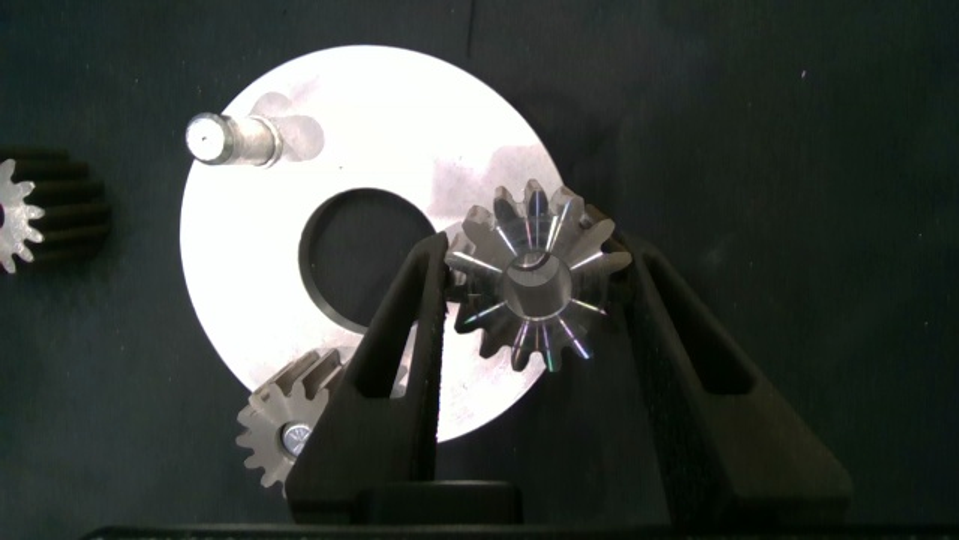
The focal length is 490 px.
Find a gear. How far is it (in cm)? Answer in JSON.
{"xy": [531, 264], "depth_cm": 10.5}
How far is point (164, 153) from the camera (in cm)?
16.8
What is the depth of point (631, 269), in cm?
10.6
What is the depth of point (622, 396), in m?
0.171
